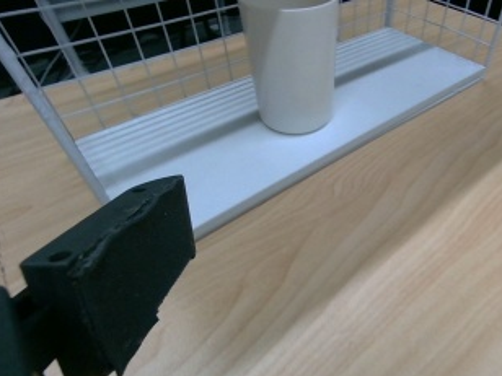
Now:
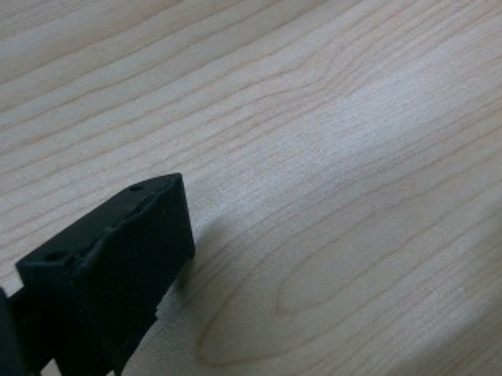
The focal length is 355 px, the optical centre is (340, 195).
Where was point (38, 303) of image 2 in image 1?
on the gripper
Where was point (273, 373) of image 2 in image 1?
out of view
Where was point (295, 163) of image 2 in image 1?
out of view
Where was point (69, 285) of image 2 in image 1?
on the gripper
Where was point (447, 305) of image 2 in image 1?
out of view
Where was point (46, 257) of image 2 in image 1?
on the gripper
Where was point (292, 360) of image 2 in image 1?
out of view
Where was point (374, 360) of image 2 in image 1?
out of view
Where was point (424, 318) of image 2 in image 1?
out of view
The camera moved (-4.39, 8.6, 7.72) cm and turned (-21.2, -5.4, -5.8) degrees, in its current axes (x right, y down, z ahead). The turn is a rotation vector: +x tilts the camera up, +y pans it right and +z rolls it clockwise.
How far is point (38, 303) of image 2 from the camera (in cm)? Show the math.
In image 1: it moves with the camera, so can't triangulate
Depth by eye ≈ 5.4 cm
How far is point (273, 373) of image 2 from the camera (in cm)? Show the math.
In image 1: out of view, so can't triangulate
Depth by eye ≈ 8.9 cm
